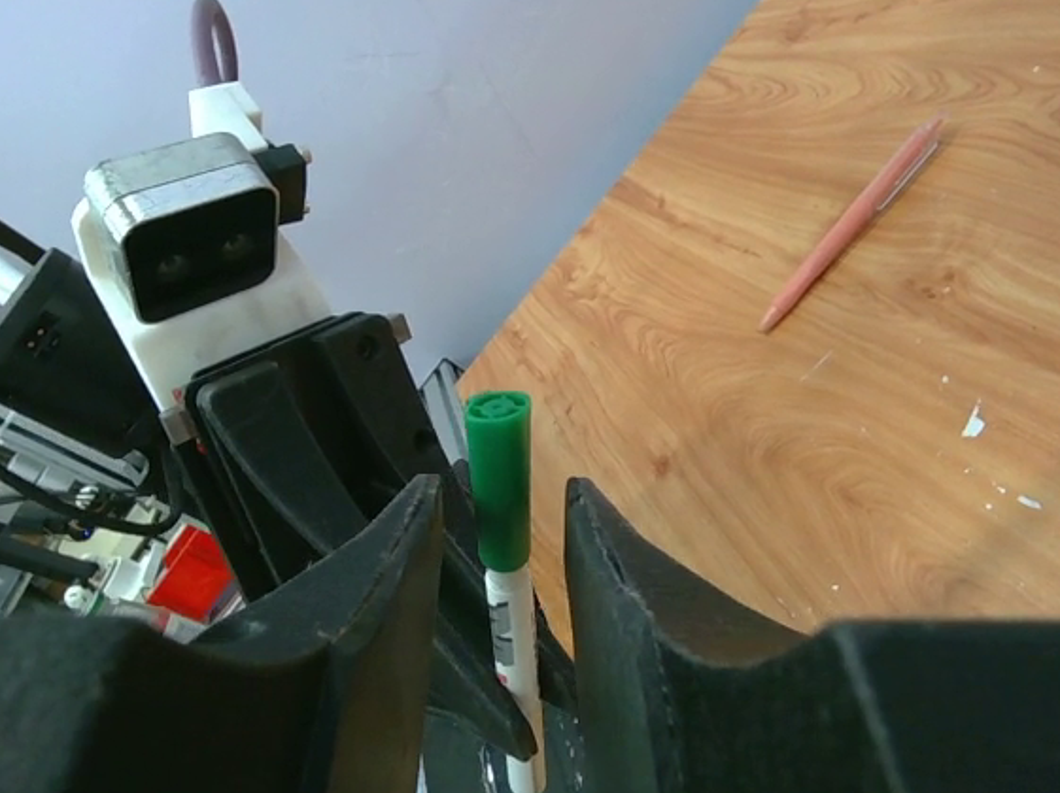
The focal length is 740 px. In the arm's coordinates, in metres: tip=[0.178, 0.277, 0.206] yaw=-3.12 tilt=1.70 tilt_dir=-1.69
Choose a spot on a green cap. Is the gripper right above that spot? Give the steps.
Green cap: pixel (499, 416)
Going straight down, the gripper lands at: (950, 789)
Gap right in the image ≈ 0.023 m (measured parallel to the ground, though from here the point appears left of the landing spot)
Gap up in the image ≈ -0.007 m (measured parallel to the ground, though from here the point appears above the landing spot)
Image right, in the arm's axes = (cos(yaw), sin(yaw)) = (cos(-3.12), sin(-3.12)) = (-1.000, -0.022)
Image up, in the arm's axes = (-sin(yaw), cos(yaw)) = (0.022, -1.000)
Move = gap right × image right + gap up × image up = 0.023 × (-1.000, -0.022) + (-0.007) × (0.022, -1.000) = (-0.023, 0.006) m
New position = tip + move = (0.178, 0.277) + (-0.023, 0.006) = (0.155, 0.283) m
Distance to move = √((-0.023)² + 0.006²) = 0.024 m
Lined up (within 0.02 m)? 0.024 ≥ 0.02, so no
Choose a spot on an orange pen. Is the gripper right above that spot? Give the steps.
Orange pen: pixel (919, 148)
Going straight down, the gripper lands at: (950, 789)
Gap right in the image ≈ 0.130 m (measured parallel to the ground, though from here the point appears left of the landing spot)
Gap up in the image ≈ 0.283 m
Image right, in the arm's axes = (cos(yaw), sin(yaw)) = (cos(-3.12), sin(-3.12)) = (-1.000, -0.022)
Image up, in the arm's axes = (-sin(yaw), cos(yaw)) = (0.022, -1.000)
Move = gap right × image right + gap up × image up = 0.130 × (-1.000, -0.022) + 0.283 × (0.022, -1.000) = (-0.124, -0.286) m
New position = tip + move = (0.178, 0.277) + (-0.124, -0.286) = (0.054, -0.009) m
Distance to move = √((-0.124)² + (-0.286)²) = 0.312 m
Lined up (within 0.02 m)? 0.312 ≥ 0.02, so no
